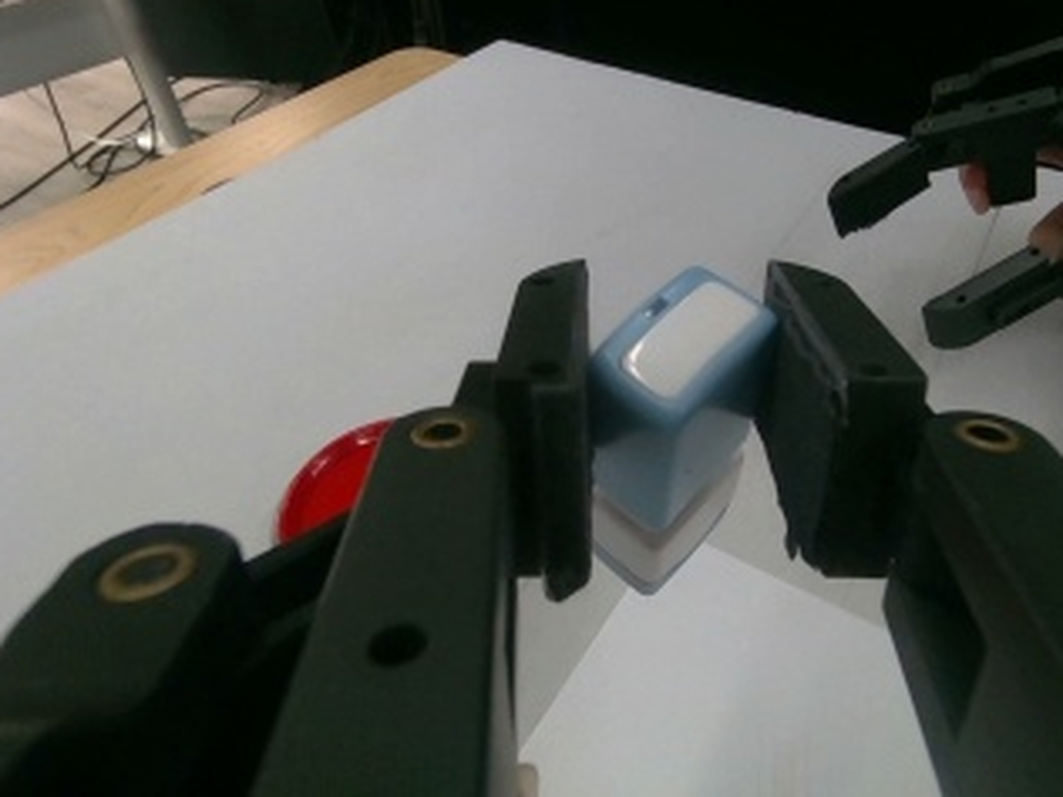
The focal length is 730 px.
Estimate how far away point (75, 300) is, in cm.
33.0
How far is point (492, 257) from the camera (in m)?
0.365
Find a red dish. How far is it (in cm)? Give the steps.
Position in the image: (331, 482)
Edge pixels: (276, 537), (393, 420)
Size in the image = sqrt((393 - 276)^2 + (537 - 420)^2) = 165 px
Real size: about 5.5 cm
Depth = focal length * real size / size in the image = 730 * 5.5 / 165 = 24.3 cm
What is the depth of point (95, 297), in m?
0.334
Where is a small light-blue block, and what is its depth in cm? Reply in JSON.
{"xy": [674, 432], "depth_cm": 9.9}
